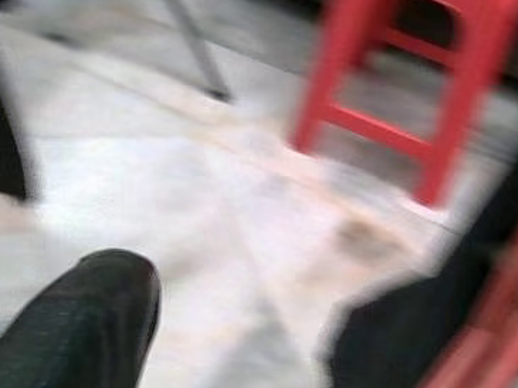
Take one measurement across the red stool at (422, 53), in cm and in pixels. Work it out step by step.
Actual span ≈ 30.3 cm
Endpoints: (327, 13), (490, 83)
Apparent span = √((490 - 327)² + (83 - 13)²) = 177 px
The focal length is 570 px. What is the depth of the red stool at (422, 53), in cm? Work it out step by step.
Depth = focal length × actual span / apparent span = 570 × 30.3 / 177 = 97.6 cm
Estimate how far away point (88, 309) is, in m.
0.071
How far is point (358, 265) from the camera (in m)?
1.034
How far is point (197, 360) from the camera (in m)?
0.888
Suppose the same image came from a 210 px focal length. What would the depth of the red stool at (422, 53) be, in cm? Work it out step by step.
Depth = focal length × actual span / apparent span = 210 × 30.3 / 177 = 35.9 cm
